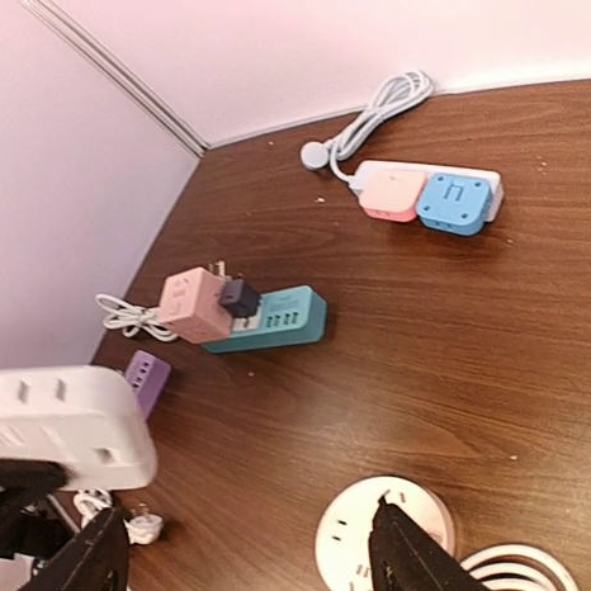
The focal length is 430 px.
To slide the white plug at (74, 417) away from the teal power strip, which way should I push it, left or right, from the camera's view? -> left
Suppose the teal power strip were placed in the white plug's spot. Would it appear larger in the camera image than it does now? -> yes
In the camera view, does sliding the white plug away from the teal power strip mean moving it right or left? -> left
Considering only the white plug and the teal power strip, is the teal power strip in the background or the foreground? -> the background
